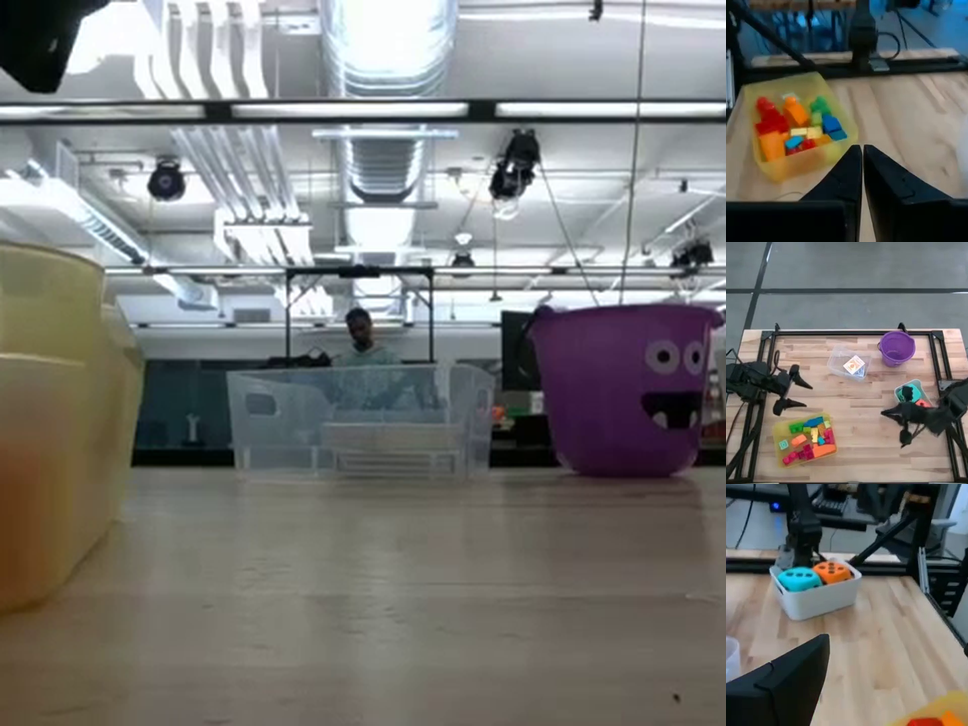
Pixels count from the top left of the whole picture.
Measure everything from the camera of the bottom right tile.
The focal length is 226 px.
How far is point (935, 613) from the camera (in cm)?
61.9
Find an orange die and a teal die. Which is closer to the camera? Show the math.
Orange die: at (832, 571), depth: about 55.9 cm
Teal die: at (800, 578), depth: about 50.7 cm
Depths: 50.7 < 55.9
Closer: teal die
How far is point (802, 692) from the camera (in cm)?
7.8
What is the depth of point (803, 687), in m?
0.08
